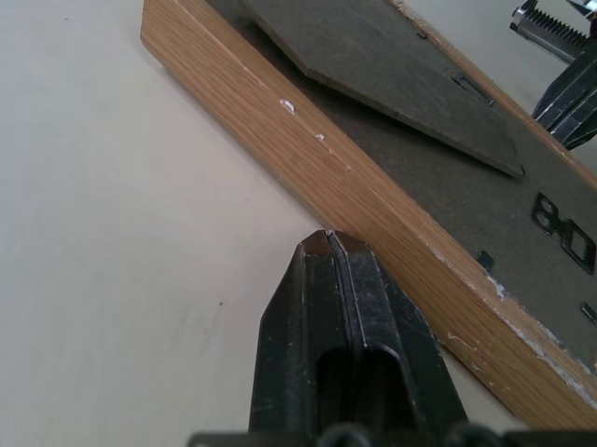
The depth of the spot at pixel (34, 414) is 70 millimeters.
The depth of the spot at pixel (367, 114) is 111 millimeters.
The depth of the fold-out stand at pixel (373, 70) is 112 millimeters.
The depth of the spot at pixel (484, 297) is 87 millimeters.
